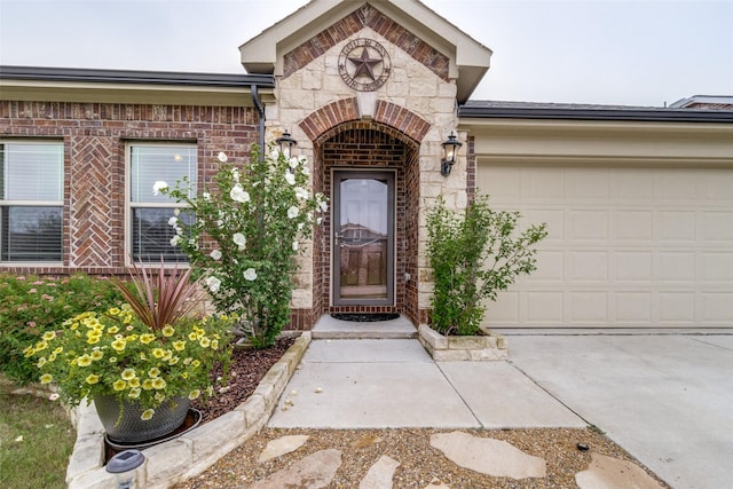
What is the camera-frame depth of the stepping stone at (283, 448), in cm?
190.7
